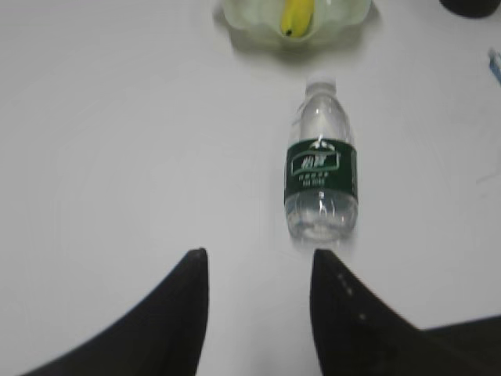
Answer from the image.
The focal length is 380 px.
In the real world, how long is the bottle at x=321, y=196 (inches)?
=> 6.8 inches
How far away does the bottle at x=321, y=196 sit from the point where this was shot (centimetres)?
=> 32.5 centimetres
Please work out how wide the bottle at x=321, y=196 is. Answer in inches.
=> 2.5 inches
